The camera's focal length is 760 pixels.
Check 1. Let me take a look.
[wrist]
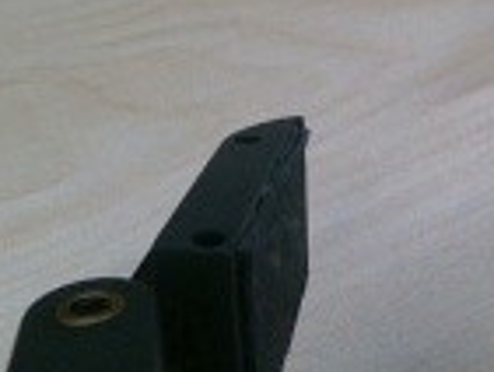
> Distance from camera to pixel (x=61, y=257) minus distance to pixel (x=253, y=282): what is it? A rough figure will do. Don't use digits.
Seven centimetres
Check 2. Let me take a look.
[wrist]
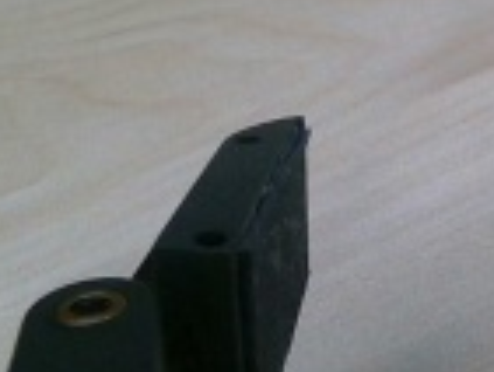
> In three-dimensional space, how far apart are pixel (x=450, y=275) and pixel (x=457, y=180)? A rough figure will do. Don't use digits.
Two centimetres
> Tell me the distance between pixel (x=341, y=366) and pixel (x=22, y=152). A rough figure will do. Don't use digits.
Eight centimetres
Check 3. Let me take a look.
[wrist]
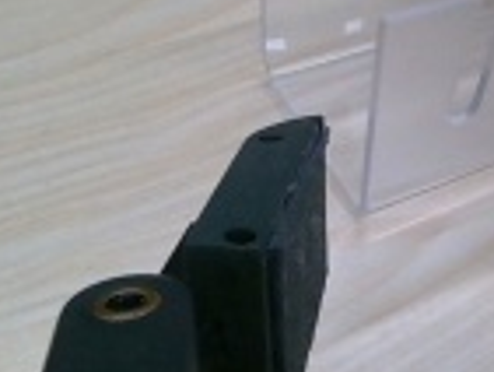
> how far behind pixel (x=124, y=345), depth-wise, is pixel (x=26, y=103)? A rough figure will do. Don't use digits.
Seventeen centimetres
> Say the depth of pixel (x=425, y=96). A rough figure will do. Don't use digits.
Eighteen centimetres
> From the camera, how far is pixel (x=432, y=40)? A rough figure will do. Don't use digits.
Seventeen centimetres
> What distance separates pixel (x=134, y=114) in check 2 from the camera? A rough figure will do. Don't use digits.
Sixteen centimetres
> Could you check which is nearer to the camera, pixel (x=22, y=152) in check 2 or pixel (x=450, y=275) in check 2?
Pixel (x=450, y=275) in check 2
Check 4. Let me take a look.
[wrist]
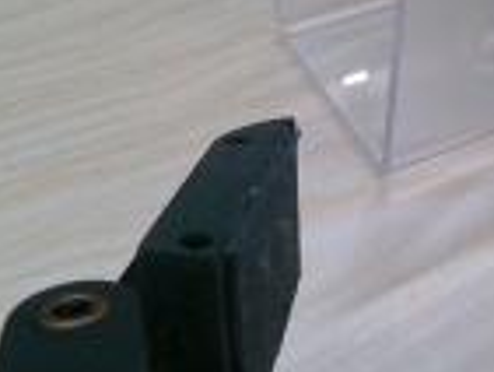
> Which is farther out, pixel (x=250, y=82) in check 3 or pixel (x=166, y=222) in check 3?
Pixel (x=250, y=82) in check 3
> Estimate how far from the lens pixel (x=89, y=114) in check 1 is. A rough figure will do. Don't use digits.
Seventeen centimetres
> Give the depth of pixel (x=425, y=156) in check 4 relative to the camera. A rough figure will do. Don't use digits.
Twenty centimetres
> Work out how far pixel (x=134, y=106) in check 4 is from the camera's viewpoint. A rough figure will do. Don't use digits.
Twenty-two centimetres
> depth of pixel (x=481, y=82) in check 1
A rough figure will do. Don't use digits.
Sixteen centimetres
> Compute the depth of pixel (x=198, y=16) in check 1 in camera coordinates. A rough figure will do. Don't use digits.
Eighteen centimetres
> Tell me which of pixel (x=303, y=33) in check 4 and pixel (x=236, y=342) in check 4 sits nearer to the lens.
Pixel (x=236, y=342) in check 4
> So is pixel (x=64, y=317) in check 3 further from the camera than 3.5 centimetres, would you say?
Yes
